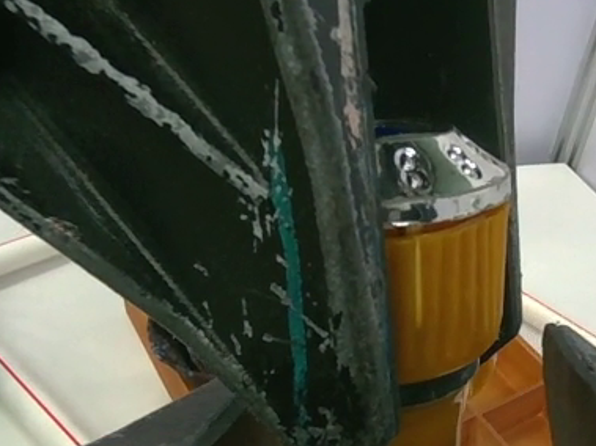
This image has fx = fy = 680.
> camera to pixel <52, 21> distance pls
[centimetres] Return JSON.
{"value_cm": 8.0}
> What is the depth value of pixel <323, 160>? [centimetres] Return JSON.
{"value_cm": 7.2}
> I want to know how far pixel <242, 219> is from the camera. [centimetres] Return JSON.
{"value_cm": 7.8}
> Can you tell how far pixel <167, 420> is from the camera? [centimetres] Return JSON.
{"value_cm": 9.6}
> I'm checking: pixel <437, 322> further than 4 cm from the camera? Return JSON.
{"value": true}
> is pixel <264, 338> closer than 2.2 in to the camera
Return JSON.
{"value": false}
